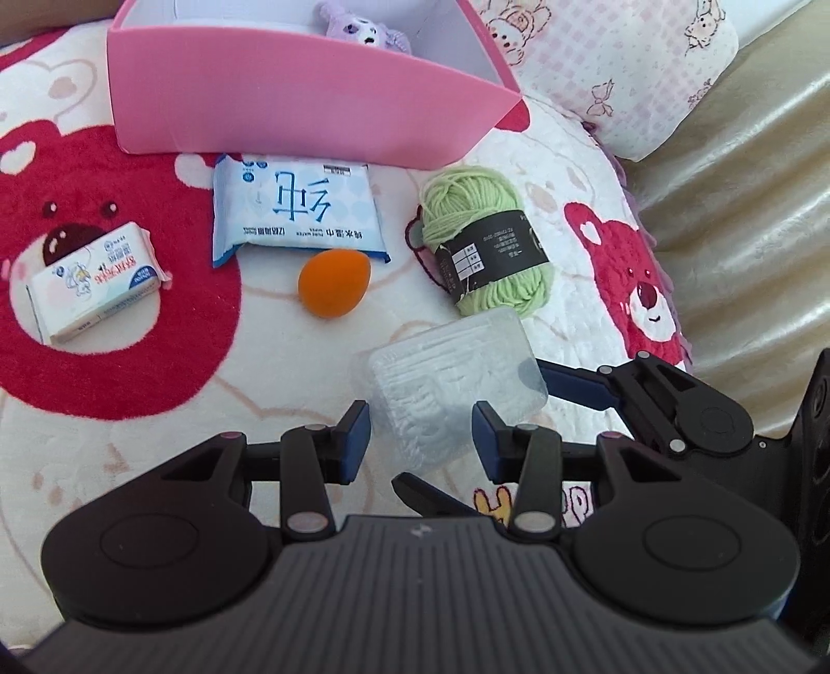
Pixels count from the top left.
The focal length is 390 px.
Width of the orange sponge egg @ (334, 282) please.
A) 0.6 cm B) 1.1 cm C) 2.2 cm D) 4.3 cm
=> D)
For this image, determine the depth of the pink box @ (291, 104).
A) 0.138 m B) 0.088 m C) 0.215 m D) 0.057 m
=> C)
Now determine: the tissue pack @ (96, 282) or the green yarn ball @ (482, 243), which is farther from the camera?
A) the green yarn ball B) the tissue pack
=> A)
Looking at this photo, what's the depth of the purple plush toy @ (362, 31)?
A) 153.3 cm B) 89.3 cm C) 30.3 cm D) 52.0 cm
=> C)
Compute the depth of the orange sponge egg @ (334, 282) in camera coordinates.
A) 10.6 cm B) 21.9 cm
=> B)
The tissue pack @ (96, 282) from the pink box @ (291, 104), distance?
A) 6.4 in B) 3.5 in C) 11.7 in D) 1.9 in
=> A)
